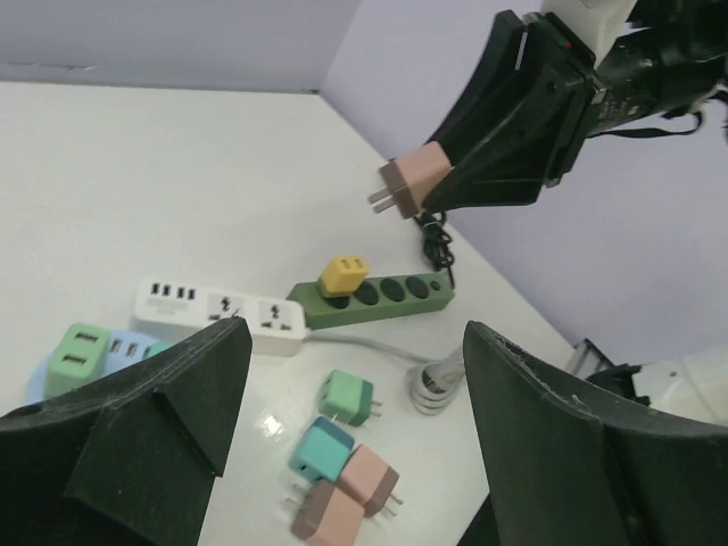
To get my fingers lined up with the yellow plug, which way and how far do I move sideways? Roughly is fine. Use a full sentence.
The left/right gap between the gripper fingers and the yellow plug measures 21 mm left.
